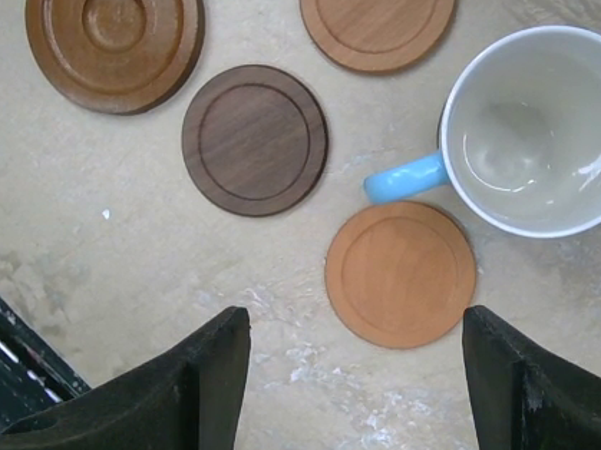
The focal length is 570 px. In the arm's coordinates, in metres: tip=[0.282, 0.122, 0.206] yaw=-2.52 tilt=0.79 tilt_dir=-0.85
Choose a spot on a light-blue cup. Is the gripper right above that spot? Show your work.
Light-blue cup: at (548, 126)
Where the gripper would land: (393, 246)
Gap right in the image ≈ 0.086 m
Gap up in the image ≈ 0.066 m
Image right, in the arm's axes = (cos(yaw), sin(yaw)) = (cos(-2.52), sin(-2.52)) = (-0.813, -0.582)
Image up, in the arm's axes = (-sin(yaw), cos(yaw)) = (0.582, -0.813)
Move = gap right * image right + gap up * image up = 0.086 * (-0.813, -0.582) + 0.066 * (0.582, -0.813) = (-0.032, -0.104) m
New position = tip + move = (0.282, 0.122) + (-0.032, -0.104) = (0.250, 0.018) m
Length of the move = sqrt((-0.032)^2 + (-0.104)^2) = 0.109 m
Lined up (within 0.02 m)? 0.109 >= 0.02, so no
